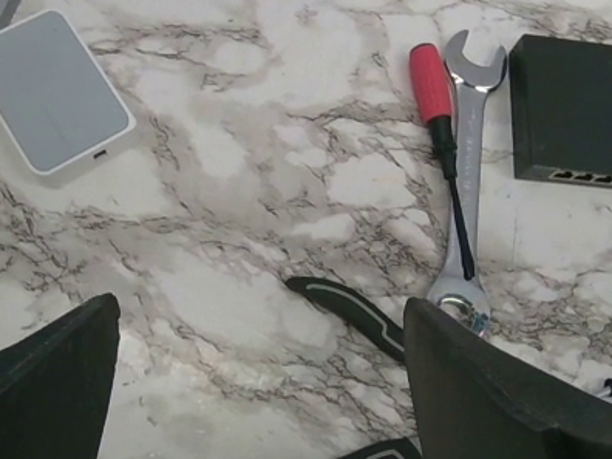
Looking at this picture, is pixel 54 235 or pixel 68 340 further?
pixel 54 235

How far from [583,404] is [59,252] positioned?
1.103 feet

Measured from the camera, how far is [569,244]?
16.03 inches

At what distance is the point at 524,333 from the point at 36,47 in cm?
35.9

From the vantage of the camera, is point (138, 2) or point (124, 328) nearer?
point (124, 328)

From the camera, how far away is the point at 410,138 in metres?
0.416

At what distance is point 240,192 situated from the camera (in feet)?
1.275

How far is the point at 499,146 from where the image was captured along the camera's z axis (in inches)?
16.66

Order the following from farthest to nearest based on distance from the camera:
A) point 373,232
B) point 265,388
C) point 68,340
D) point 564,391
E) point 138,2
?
point 138,2
point 373,232
point 265,388
point 68,340
point 564,391

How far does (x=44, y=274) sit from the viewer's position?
357mm

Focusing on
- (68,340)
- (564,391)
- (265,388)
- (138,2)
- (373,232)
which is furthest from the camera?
(138,2)

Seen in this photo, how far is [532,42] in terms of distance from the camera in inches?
16.66

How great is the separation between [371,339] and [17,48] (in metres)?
0.287

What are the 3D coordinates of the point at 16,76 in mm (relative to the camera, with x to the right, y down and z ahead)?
(-182, -96, 372)

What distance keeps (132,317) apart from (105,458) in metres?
0.080

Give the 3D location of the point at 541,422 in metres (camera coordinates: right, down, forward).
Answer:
(0.029, 0.024, 0.075)

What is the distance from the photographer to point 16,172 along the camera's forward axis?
0.374 metres

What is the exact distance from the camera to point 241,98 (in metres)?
0.409

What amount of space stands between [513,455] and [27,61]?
1.263 ft

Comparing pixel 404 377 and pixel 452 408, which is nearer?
pixel 452 408

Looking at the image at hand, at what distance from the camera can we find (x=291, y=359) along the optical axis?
36.1 centimetres

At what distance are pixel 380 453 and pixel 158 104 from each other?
0.259m

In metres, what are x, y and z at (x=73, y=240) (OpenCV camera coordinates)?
(-0.142, 0.007, 0.365)
